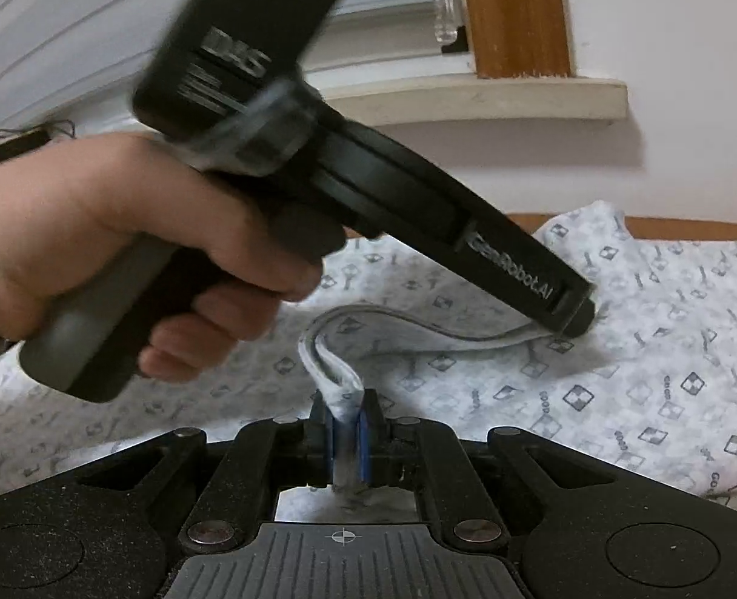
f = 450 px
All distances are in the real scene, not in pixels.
straight-line distance the spot at pixel (x=517, y=512) to the spot at pixel (x=470, y=55)	418 millimetres
camera range to the spot at pixel (x=470, y=55)	382 millimetres
camera range gap the spot at pixel (x=681, y=140) over the spot at pixel (x=405, y=202)	169 millimetres
measured distance the spot at pixel (x=74, y=69) to the spot at pixel (x=681, y=140)	706 millimetres
range delta the spot at pixel (x=74, y=69) minus the spot at pixel (x=143, y=261)	340 millimetres
